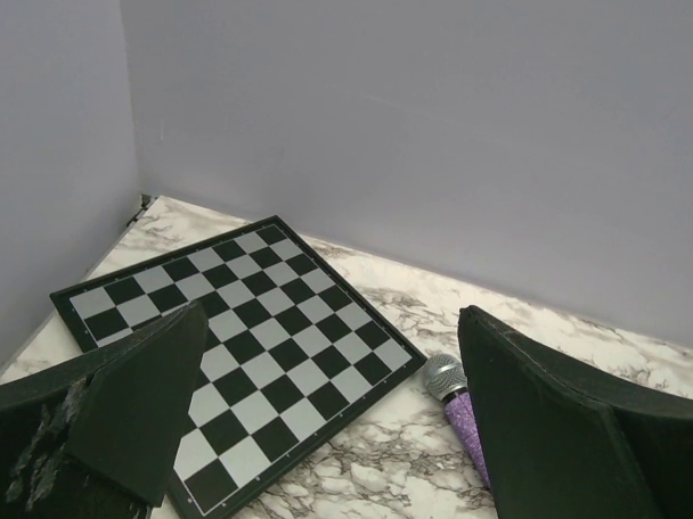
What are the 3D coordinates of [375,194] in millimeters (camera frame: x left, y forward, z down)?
(-42, 648, -95)

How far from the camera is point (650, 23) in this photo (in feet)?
1.52

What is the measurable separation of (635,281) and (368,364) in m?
0.44

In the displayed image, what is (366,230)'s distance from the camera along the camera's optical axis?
68.9 cm

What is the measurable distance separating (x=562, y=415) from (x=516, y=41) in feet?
1.71

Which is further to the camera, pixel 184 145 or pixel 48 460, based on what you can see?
pixel 184 145

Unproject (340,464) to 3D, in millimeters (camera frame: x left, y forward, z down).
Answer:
(6, 455, 211)

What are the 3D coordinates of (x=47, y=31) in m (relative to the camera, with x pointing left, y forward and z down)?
(0.292, 0.434, -0.223)

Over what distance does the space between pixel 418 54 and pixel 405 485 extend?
1.572 feet

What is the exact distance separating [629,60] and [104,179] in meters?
0.66

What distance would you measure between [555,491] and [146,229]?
2.127 feet

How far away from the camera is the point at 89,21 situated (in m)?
0.49

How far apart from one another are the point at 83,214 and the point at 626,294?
30.93 inches

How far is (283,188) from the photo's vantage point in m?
0.67

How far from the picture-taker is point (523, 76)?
51.6cm

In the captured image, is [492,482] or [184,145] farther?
[184,145]

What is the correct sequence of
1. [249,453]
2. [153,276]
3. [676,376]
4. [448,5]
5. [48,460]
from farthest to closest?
1. [676,376]
2. [153,276]
3. [448,5]
4. [249,453]
5. [48,460]

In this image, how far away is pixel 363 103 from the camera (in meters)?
0.57

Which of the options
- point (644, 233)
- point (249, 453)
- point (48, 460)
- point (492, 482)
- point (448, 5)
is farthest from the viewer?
point (644, 233)

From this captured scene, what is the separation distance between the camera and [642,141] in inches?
21.17

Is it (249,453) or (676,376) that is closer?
(249,453)

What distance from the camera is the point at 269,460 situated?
0.42m

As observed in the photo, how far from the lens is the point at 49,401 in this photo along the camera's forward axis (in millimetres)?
73
